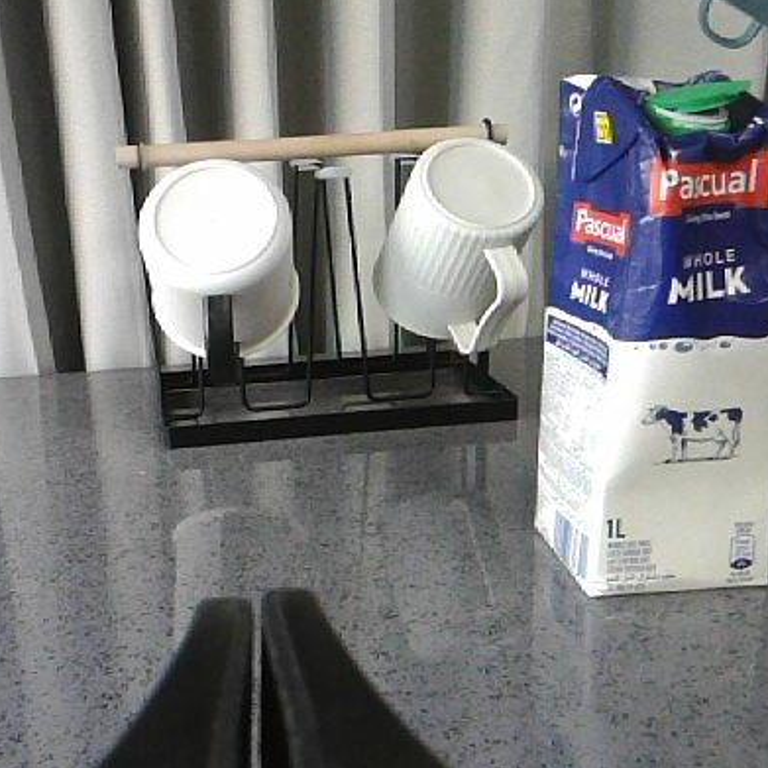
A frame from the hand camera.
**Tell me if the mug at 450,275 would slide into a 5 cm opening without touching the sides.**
Nope.

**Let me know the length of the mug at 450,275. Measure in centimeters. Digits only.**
11.7

